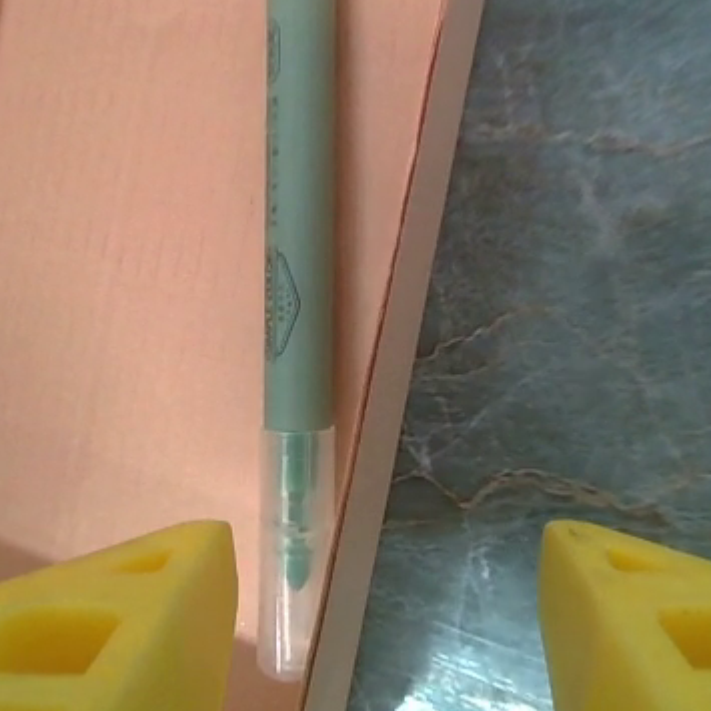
Find the left/right offset of the slim pale-green translucent pen located at column 293, row 291 relative to the tips of the gripper. Answer in centimetres. Leave out the unit. Positive means left.
1.5

In the wrist-mounted camera's frame, is an up or a down shift needed to point at the slim pale-green translucent pen located at column 293, row 291?
up

Distance from the jaw tips to the slim pale-green translucent pen located at column 293, row 291 along the approach axis? Answer in centimetres. Leave out the unit.
4.6

